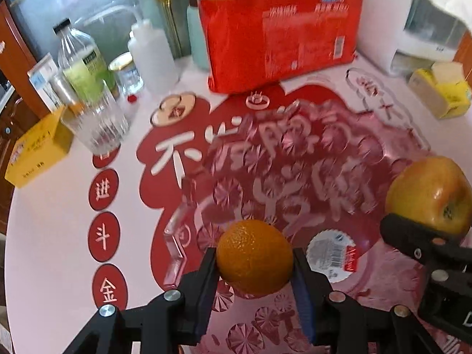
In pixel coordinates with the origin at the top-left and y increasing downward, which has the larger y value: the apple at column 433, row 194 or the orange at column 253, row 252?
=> the orange
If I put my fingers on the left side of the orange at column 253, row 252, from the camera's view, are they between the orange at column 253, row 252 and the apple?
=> no
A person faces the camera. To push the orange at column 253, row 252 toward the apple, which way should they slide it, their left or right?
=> left
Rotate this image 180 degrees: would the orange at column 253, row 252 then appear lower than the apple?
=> no
